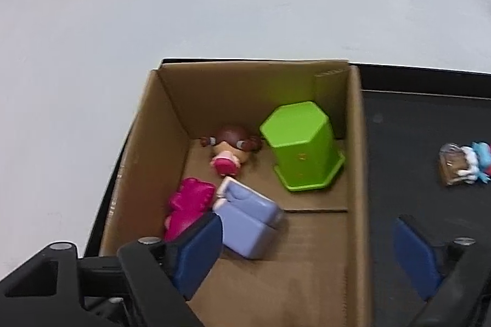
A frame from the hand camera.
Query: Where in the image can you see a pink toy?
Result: (188, 203)
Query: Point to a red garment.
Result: The camera can't see the red garment from here.
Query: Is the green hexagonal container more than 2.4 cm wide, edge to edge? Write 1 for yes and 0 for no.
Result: 1
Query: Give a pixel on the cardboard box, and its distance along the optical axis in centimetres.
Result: (359, 156), 24.5 cm
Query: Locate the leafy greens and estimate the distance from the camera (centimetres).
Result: The camera can't see the leafy greens from here.
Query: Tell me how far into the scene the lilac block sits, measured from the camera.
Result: Looks like 27.7 cm.
